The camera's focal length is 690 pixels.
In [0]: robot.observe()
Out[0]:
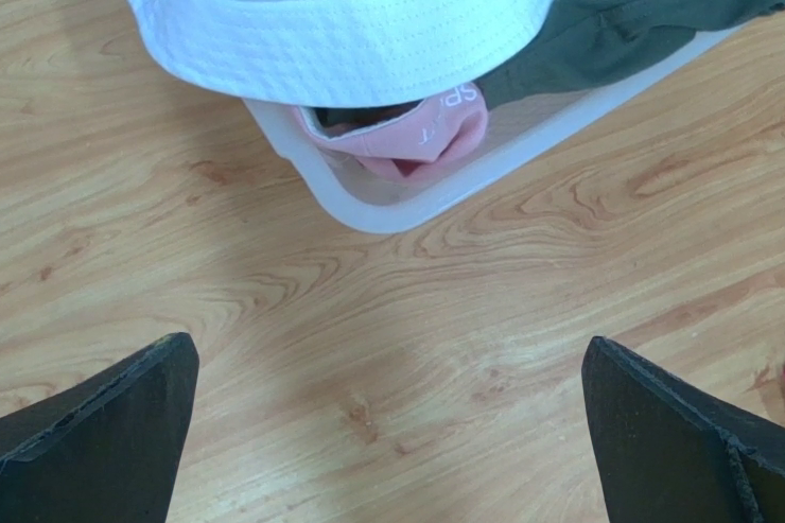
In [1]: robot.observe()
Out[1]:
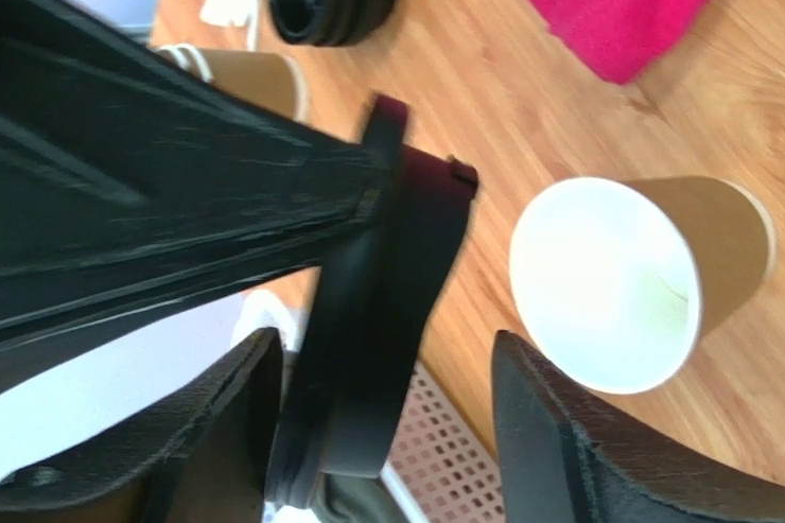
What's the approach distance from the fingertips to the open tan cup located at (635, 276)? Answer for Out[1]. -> 12.3 cm
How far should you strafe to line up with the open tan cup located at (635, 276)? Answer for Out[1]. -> right 11.3 cm
